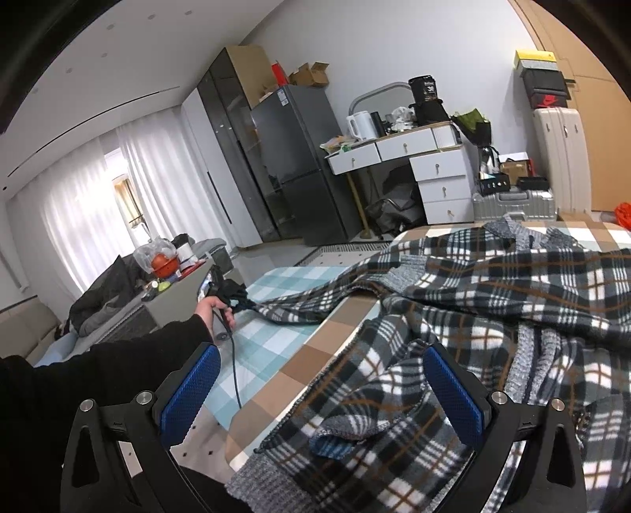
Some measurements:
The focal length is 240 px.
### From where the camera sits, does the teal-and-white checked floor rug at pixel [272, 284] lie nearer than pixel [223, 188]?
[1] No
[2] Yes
2

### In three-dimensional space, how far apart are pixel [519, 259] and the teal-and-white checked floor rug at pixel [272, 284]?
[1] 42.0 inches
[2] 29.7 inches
2

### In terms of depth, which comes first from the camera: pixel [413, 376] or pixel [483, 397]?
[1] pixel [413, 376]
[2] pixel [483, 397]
2

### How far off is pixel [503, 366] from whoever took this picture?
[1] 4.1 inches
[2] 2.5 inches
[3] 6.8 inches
3

